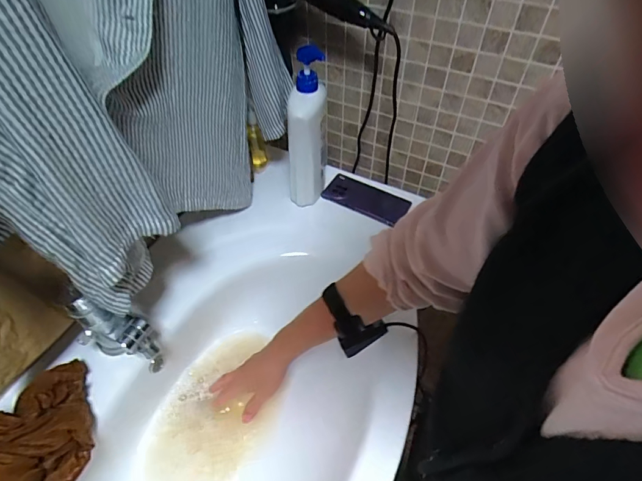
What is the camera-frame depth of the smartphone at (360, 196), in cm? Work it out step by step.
Edge pixels: (327, 184), (404, 215)
Actual size across the line of sight ≈ 16.2 cm
Size in pixels = √((404 − 327)² + (215 − 184)²) = 83 px
Focal length ≈ 390 px
Depth = focal length × actual size / size in pixels = 390 × 16.2 / 83 = 76.1 cm
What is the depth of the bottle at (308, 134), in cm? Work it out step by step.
Edge pixels: (307, 44), (305, 206)
Actual size across the line of sight ≈ 28.9 cm
Size in pixels = √((307 − 305)² + (206 − 44)²) = 162 px
Depth = focal length × actual size / size in pixels = 390 × 28.9 / 162 = 69.6 cm
